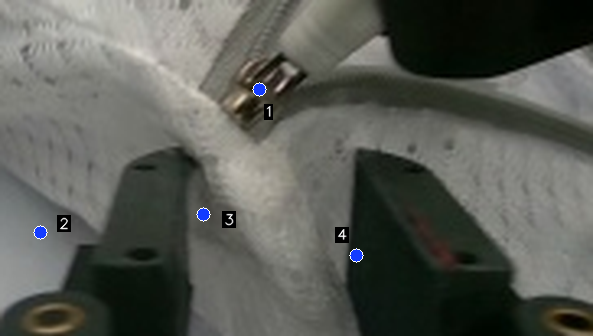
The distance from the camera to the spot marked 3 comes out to 4.1 in.
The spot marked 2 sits 5.7 in from the camera.
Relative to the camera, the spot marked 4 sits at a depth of 3.8 in.
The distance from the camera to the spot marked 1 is 4.2 in.
